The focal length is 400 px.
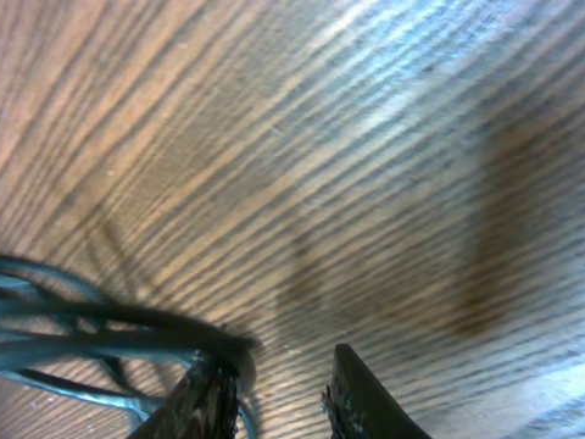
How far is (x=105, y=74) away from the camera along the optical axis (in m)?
0.125

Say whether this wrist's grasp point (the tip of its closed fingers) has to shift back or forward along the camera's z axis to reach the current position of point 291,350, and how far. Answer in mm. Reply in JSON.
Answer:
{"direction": "forward", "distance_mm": 28}

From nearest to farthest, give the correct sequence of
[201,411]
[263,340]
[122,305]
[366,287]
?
[201,411], [366,287], [263,340], [122,305]

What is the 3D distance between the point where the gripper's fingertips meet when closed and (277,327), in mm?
28

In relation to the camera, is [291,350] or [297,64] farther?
[291,350]

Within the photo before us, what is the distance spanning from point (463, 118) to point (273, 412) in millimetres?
109

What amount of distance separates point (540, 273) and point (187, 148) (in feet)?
0.322

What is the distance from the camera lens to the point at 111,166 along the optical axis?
0.135 meters

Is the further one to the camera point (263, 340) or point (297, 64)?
point (263, 340)

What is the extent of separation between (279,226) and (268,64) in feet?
0.142

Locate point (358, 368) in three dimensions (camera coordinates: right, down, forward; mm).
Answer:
(13, 29, 77)

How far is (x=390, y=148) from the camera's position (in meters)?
0.093

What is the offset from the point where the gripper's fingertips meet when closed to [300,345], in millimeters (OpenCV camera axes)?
(3, 4, 26)

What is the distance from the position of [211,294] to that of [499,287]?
0.085 meters

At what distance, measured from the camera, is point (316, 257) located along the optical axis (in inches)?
4.33

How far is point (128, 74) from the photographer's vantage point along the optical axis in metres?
0.121

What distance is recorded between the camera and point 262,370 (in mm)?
131

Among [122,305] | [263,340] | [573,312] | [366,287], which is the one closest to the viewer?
[573,312]

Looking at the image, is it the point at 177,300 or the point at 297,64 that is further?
the point at 177,300

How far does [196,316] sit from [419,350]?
0.245 ft

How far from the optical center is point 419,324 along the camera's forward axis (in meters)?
0.102

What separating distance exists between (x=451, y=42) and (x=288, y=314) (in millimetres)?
83

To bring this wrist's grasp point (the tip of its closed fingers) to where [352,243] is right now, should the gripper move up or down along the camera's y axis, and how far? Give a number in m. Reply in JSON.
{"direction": "up", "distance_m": 0.028}

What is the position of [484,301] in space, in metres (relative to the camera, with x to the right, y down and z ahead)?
(0.045, 0.019, 0.093)

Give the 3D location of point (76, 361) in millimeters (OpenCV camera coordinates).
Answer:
(-99, 65, 180)

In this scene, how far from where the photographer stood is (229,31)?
103 mm

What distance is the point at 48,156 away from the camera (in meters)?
0.149
